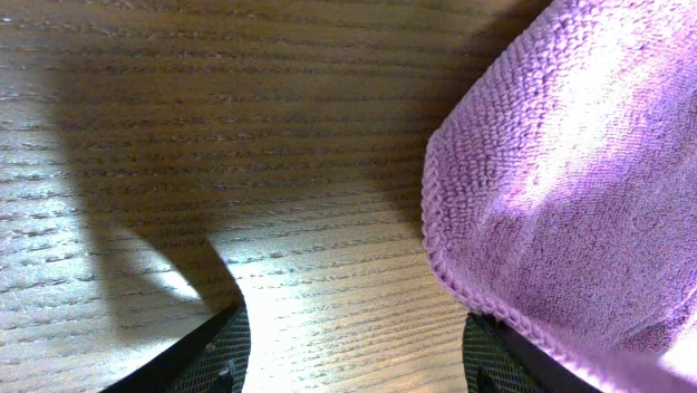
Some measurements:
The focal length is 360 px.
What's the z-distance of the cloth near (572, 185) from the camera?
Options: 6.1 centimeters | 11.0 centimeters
11.0 centimeters
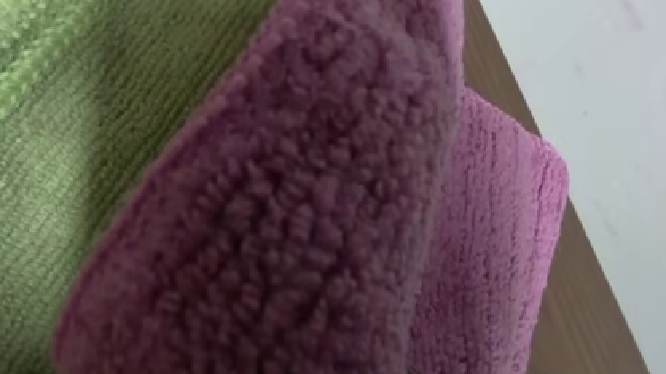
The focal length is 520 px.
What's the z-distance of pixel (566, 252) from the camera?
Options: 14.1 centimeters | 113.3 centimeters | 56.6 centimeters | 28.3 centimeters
28.3 centimeters
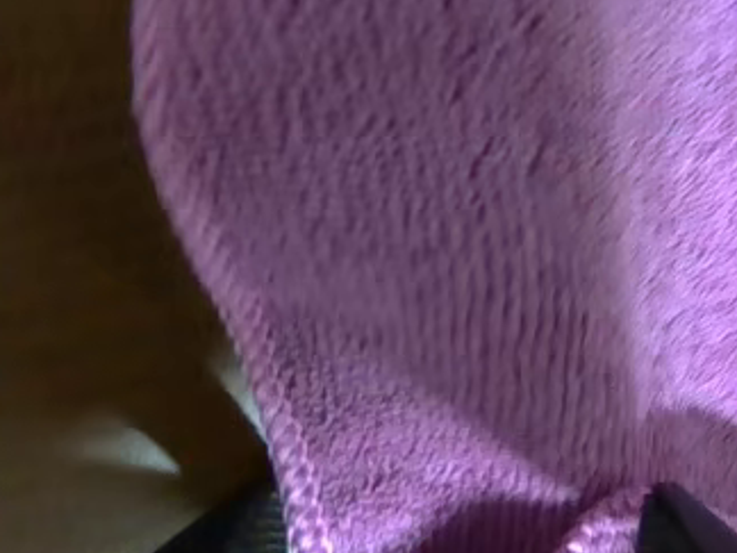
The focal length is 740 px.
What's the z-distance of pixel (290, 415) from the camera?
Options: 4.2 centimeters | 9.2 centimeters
9.2 centimeters
